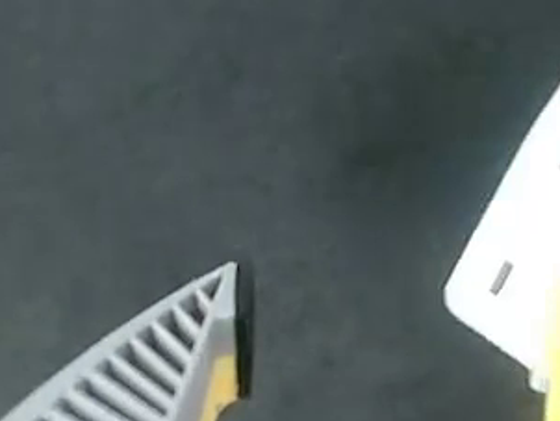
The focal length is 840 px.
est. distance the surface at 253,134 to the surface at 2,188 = 5cm
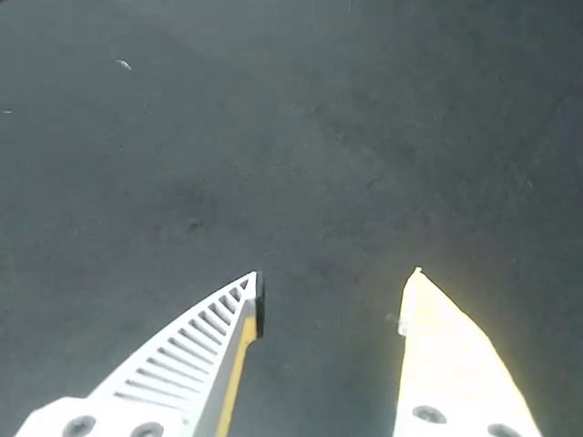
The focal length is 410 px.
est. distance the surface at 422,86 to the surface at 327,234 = 12cm
